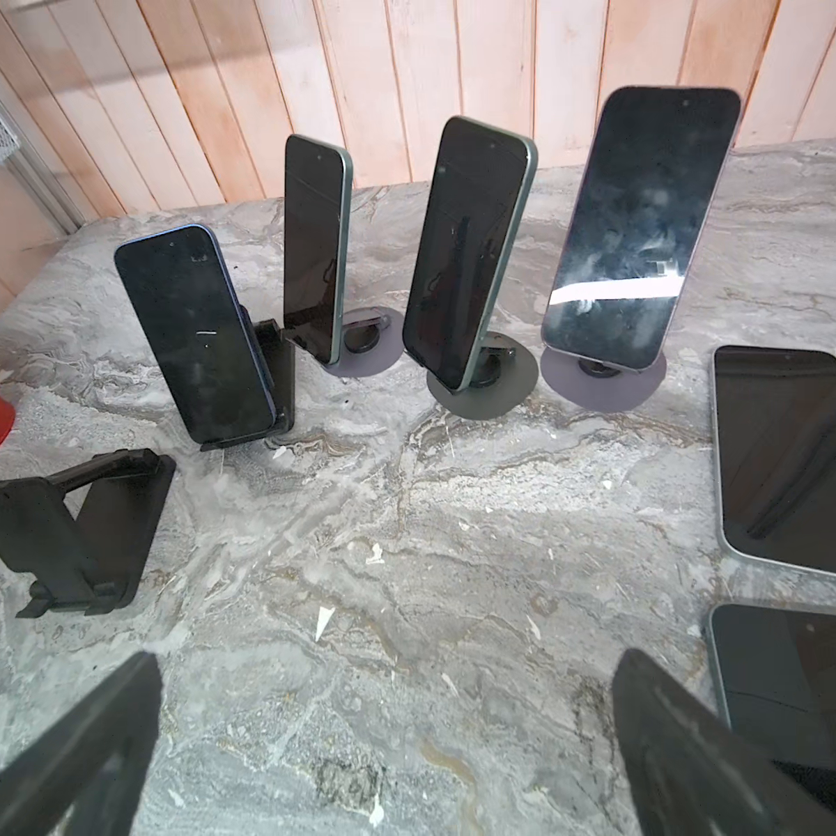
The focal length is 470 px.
What forward advance puts the fingertips level with the dark phone located at (173,271), in cm? About 26.2 cm
Work out how much the end effector should move sideways and vertically to point at the dark phone located at (173,271). Answer in cm. 13.8 cm to the left, 2.3 cm up
Which direction and how far sideways to align the fingertips with the phone stand located at (85,555), in cm? 18.9 cm to the left
Along the line the hand is pointing, how far ahead of the fingertips does the phone stand located at (85,555) lie, in cm? About 16.9 cm
